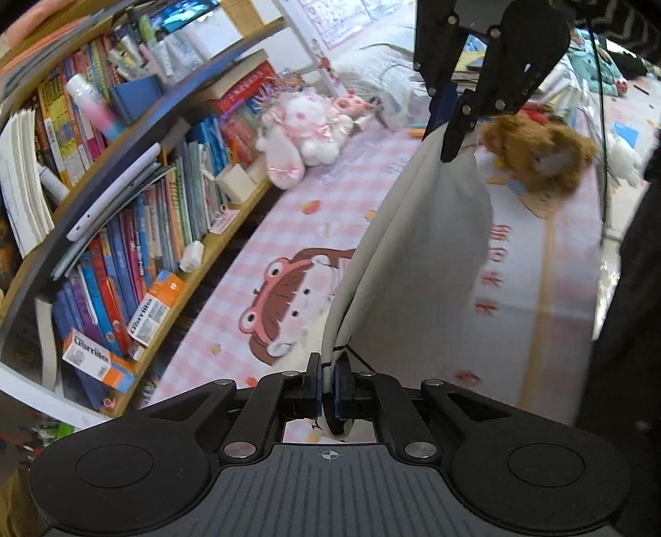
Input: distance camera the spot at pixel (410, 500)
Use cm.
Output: From where the picture was taken, the spot at pixel (410, 500) is about 4.4 cm away.
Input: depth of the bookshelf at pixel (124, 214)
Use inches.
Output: In camera coordinates, the bookshelf at pixel (124, 214) has a depth of 18.5 in.
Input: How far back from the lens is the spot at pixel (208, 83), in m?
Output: The estimated depth of the spot at pixel (208, 83) from the camera is 0.529 m.
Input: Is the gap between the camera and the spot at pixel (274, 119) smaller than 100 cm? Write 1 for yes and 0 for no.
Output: 1
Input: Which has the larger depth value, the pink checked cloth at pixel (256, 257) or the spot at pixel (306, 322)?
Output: Of the pink checked cloth at pixel (256, 257) and the spot at pixel (306, 322), the more distant from the viewpoint is the pink checked cloth at pixel (256, 257).
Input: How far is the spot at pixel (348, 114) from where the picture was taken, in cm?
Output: The estimated depth of the spot at pixel (348, 114) from the camera is 63.8 cm.
